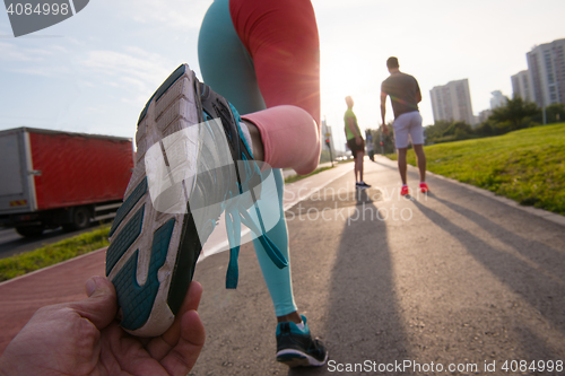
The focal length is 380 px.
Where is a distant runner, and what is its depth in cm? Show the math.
Location: (405, 119)
Endpoints: (393, 57), (423, 192)
Apparent size = √((423 - 393)² + (192 - 57)²) = 138 px
Physical size ≈ 175.0 cm
Distance from the camera = focal length × physical size / apparent size = 380 × 175.0 / 138 = 481.9 cm
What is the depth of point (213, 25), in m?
1.50
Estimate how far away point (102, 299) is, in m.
0.77
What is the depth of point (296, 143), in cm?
112.5
